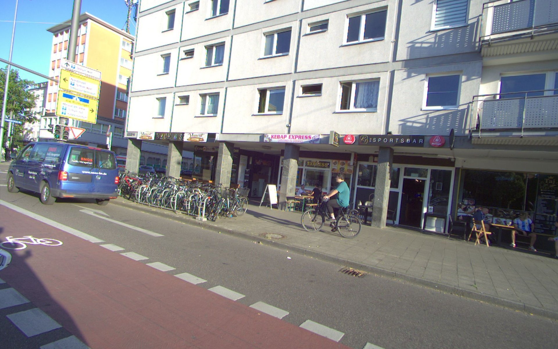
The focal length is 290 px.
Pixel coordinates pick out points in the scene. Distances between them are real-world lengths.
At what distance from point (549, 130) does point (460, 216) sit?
4.71 metres

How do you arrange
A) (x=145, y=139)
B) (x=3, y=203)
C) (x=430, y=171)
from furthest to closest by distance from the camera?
(x=145, y=139), (x=430, y=171), (x=3, y=203)

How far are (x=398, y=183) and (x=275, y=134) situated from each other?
6.14 metres

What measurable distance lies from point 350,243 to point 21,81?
63456 millimetres

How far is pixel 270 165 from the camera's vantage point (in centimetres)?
2018

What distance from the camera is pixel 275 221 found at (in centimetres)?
1030

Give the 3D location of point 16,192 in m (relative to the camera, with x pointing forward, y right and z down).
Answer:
(10.47, -9.62, 0.34)

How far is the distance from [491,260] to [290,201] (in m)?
7.83

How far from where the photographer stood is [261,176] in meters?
19.8

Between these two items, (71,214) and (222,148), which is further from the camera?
(222,148)

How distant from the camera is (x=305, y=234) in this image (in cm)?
862

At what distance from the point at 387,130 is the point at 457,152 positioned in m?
2.62

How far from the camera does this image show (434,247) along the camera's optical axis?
28.4 ft

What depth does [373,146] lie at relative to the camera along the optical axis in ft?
38.2

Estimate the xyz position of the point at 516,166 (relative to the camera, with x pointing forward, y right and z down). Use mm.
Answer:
(11072, 9098, -579)

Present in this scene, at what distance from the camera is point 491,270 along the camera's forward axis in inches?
262

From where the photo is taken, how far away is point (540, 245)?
10528 mm

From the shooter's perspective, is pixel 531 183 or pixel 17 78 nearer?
pixel 531 183

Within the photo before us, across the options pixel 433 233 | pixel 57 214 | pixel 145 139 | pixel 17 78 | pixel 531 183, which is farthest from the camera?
pixel 17 78

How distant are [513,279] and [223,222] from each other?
7.42 metres

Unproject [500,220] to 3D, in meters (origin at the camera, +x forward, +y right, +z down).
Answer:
(11.23, 8.62, 1.44)

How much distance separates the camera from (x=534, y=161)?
34.9 feet

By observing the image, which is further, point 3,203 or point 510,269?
point 3,203
